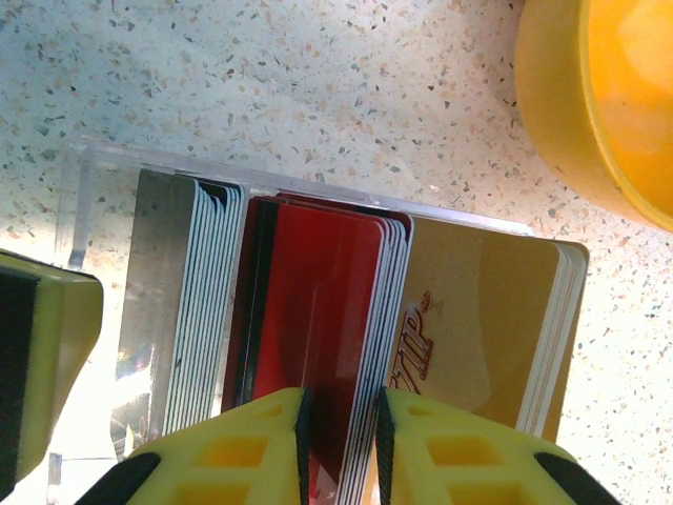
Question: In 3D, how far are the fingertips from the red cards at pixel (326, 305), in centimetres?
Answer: 2.5 cm

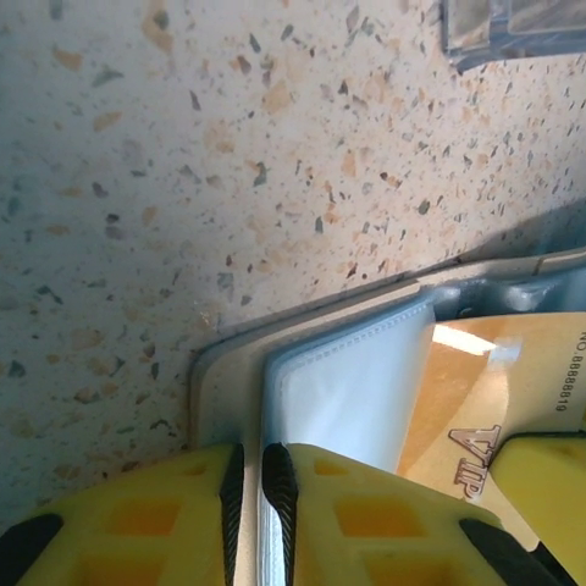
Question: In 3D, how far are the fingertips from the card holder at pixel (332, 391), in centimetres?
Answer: 2.2 cm

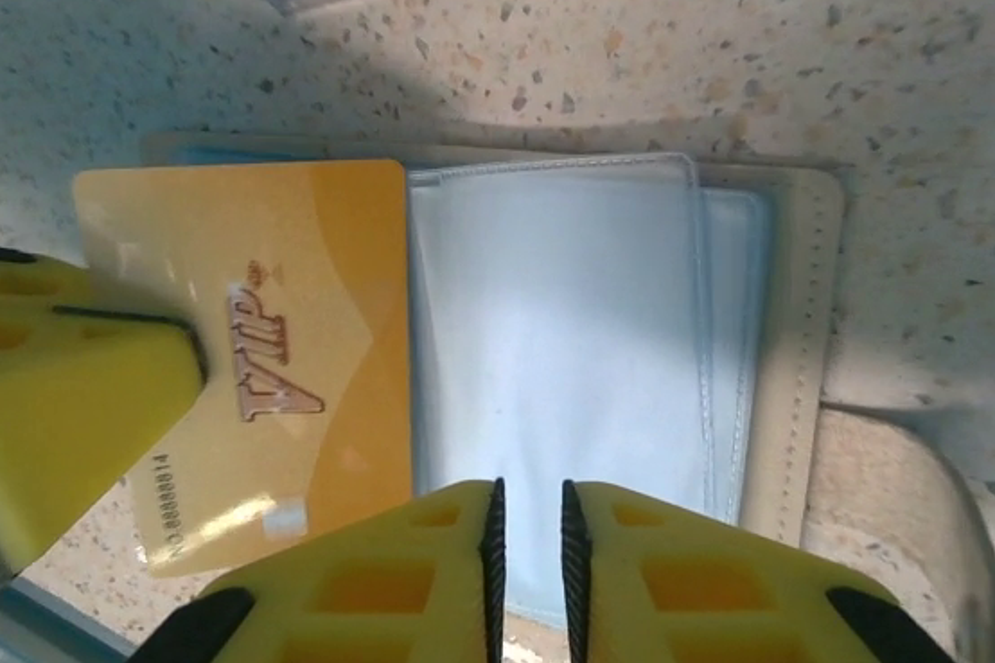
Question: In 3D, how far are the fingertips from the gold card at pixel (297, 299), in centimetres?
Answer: 6.5 cm

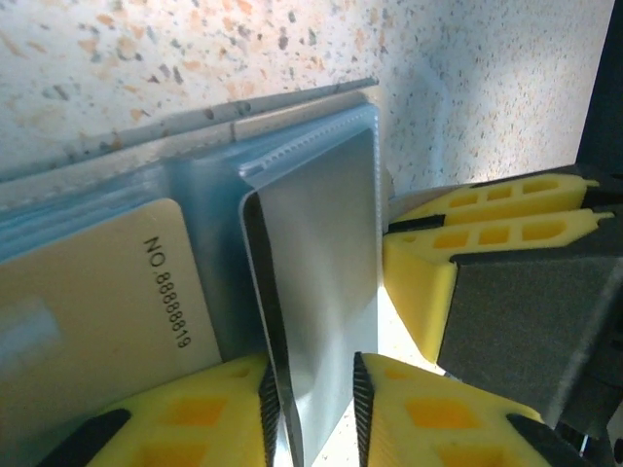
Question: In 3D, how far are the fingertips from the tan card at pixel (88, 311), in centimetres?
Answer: 5.4 cm

